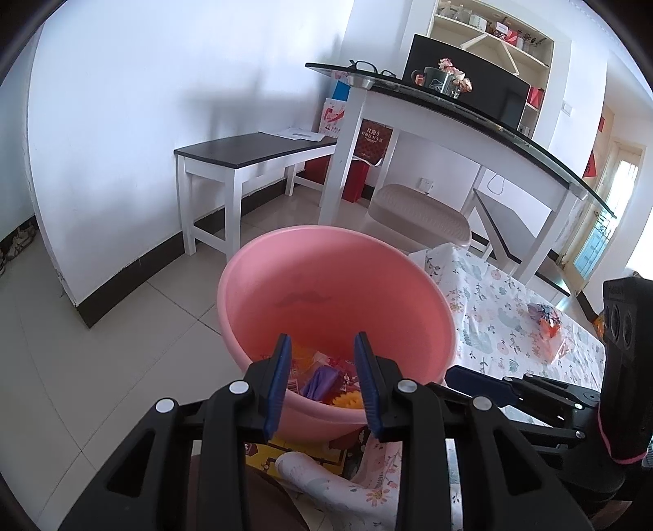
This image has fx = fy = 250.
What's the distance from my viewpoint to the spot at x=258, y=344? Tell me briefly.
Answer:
I'd estimate 31.5 cm.
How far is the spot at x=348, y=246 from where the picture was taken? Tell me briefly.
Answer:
Approximately 31.1 cm.
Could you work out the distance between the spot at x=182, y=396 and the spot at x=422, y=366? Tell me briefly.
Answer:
I'd say 63.8 cm.
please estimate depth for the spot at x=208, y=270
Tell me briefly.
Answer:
That's 93.5 cm.
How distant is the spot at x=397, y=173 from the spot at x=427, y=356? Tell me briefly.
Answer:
About 168.8 cm.
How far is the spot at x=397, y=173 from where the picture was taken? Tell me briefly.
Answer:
Somewhere near 164.6 cm.
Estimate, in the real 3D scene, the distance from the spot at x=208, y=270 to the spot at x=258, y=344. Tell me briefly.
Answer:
They're about 73.6 cm apart.
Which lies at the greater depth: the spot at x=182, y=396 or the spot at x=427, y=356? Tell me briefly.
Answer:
The spot at x=182, y=396, I'd say.
